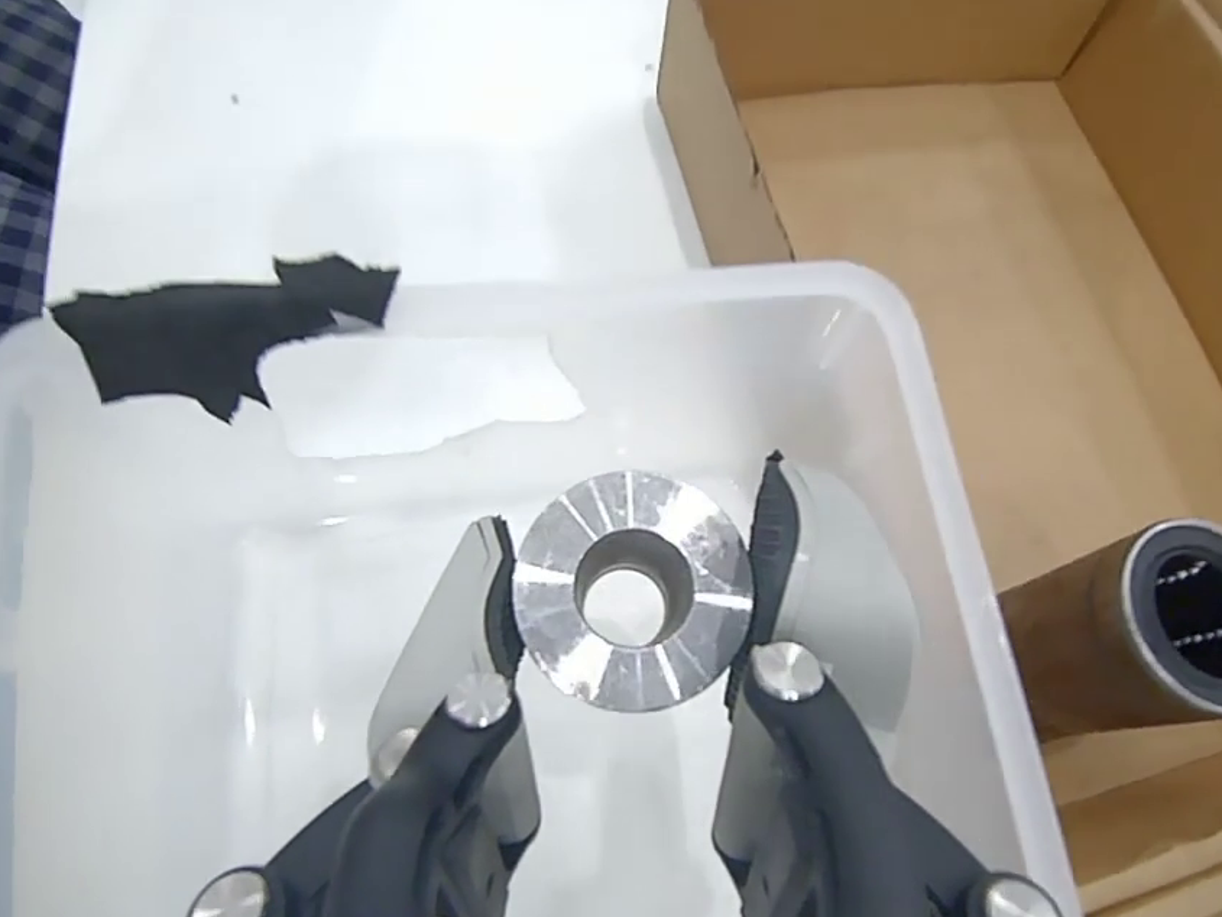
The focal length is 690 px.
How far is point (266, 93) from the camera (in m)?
0.28
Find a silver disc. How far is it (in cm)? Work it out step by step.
Location: (625, 519)
Edges: (632, 470), (632, 710)
Span in pixels = 710 - 470 = 240 px
Physical span: about 4.0 cm
Distance from the camera = focal length * physical span / span in pixels = 690 * 4.0 / 240 = 11.5 cm
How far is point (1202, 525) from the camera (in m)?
0.17
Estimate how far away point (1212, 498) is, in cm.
25.6
